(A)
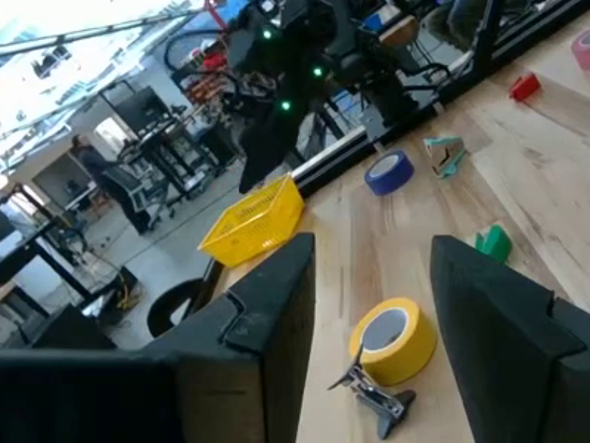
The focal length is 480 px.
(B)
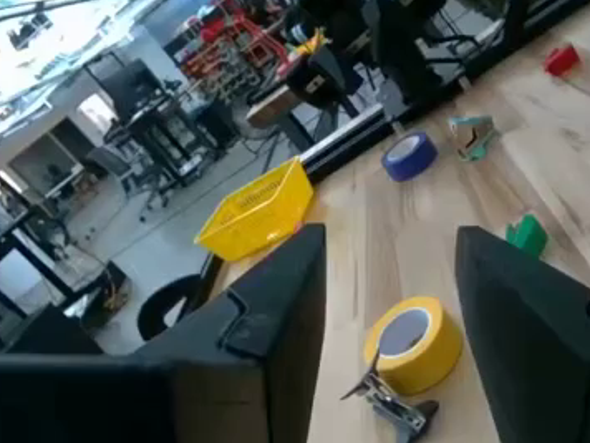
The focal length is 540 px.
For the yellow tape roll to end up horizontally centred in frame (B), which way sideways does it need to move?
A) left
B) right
A)
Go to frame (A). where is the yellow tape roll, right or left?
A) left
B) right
B)
